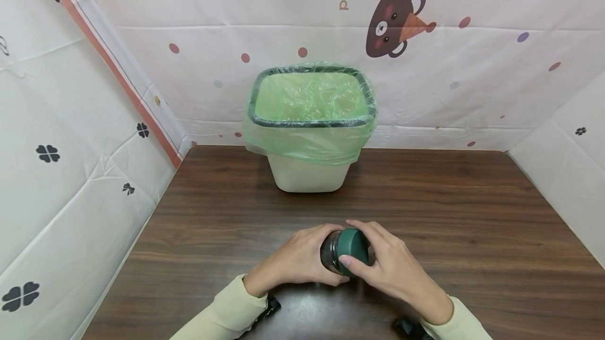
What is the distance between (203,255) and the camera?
47.8 cm

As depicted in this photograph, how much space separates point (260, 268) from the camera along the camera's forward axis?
35.2cm

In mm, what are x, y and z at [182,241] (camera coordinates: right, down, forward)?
(-271, 185, 498)

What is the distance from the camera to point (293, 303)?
41.4 cm

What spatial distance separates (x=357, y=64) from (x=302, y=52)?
122mm

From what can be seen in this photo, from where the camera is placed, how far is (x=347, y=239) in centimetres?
35.0

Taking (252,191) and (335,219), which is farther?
(252,191)

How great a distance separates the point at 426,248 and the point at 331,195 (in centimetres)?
24.4

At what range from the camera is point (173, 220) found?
0.535 meters

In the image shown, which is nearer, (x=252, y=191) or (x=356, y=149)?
(x=356, y=149)

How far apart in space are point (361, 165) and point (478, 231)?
1.035 ft

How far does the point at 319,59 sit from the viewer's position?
471 mm

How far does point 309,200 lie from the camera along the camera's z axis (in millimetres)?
565

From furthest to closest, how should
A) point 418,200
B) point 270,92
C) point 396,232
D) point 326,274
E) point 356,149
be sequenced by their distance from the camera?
1. point 418,200
2. point 396,232
3. point 270,92
4. point 356,149
5. point 326,274

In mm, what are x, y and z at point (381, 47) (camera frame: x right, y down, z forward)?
(163, -275, 445)

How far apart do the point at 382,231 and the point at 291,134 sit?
0.229 meters

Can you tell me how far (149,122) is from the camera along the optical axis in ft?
1.747

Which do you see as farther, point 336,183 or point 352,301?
point 336,183

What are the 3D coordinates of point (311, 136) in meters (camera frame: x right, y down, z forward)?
(0.017, -0.058, 0.366)

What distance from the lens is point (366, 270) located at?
0.312 m

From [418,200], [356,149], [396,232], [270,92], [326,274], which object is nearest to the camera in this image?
[326,274]

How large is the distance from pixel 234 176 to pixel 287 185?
182mm

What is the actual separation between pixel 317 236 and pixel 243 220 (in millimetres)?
237
